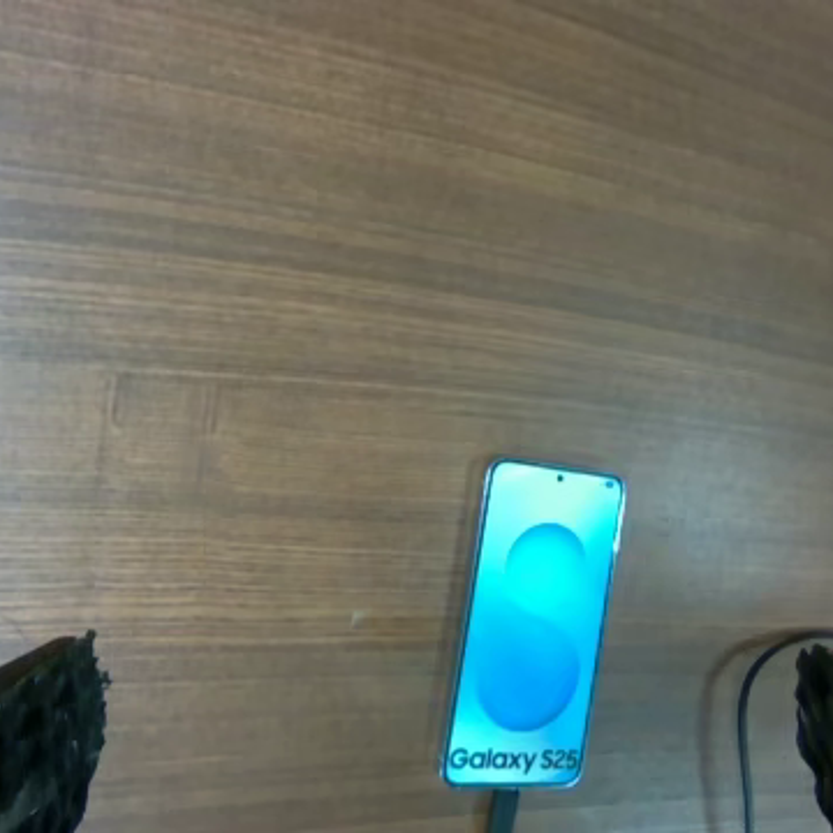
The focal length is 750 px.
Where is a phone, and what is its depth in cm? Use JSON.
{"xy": [549, 507], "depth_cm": 34.2}
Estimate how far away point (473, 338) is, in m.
0.337
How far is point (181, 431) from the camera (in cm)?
29.4
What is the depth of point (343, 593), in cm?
31.7
